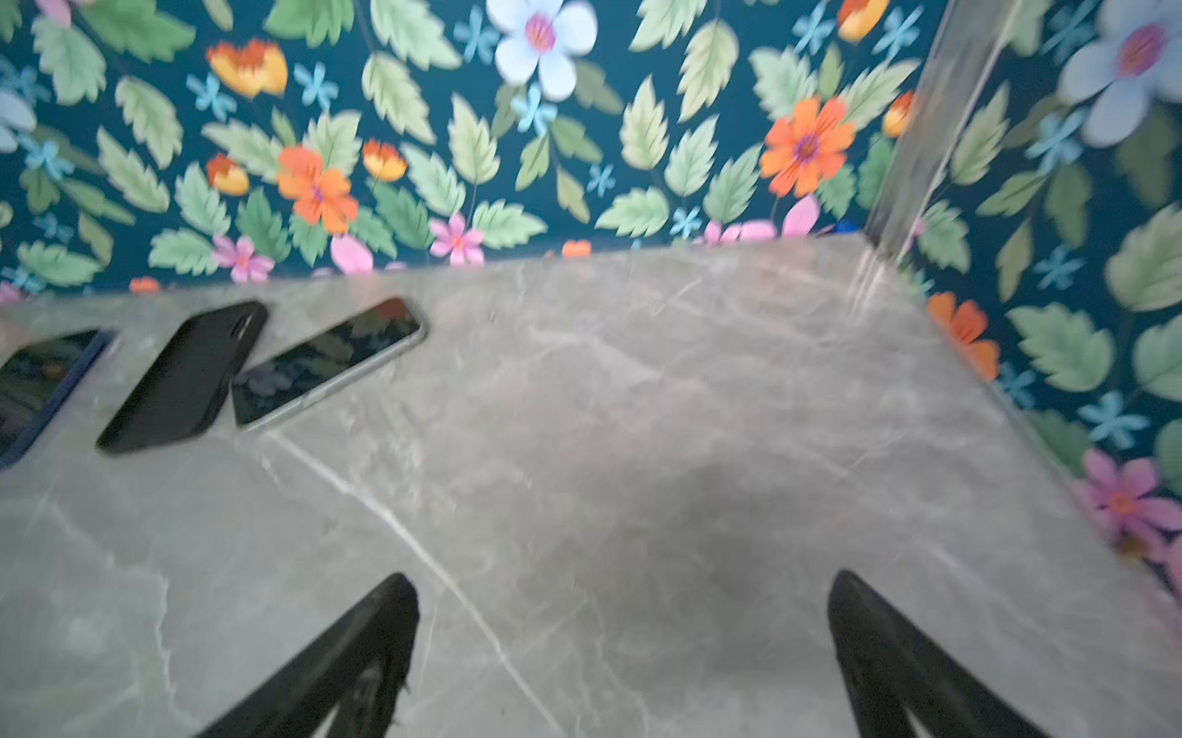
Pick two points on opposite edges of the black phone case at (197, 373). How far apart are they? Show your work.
Actual size ≈ 14.8 cm
Edges: (142, 448), (250, 301)
Apparent size = √((250 − 142)² + (448 − 301)²) = 182 px
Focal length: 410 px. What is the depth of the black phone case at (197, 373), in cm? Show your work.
Depth = focal length × actual size / apparent size = 410 × 14.8 / 182 = 33.3 cm
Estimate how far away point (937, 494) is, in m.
0.240
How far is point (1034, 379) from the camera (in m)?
0.324
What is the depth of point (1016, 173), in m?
0.326
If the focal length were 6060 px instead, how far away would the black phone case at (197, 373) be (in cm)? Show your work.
Depth = focal length × actual size / apparent size = 6060 × 14.8 / 182 = 492.8 cm
